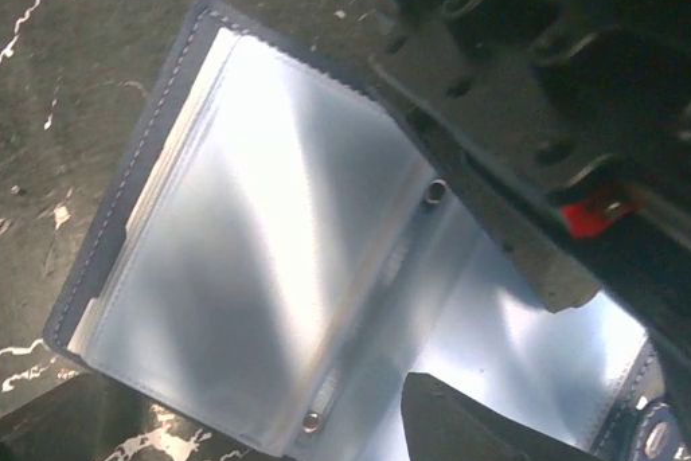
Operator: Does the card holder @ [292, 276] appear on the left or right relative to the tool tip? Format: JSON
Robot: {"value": "right"}
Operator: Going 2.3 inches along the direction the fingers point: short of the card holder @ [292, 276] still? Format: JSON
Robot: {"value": false}
